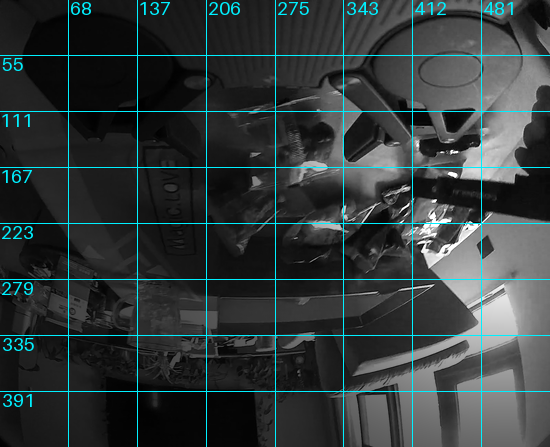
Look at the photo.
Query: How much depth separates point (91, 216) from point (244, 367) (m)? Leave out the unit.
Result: 2.008
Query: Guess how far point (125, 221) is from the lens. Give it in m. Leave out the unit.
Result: 0.235
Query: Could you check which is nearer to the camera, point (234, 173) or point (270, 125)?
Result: point (270, 125)
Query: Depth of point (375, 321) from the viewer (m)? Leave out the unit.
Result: 0.697
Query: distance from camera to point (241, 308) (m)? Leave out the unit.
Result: 0.425
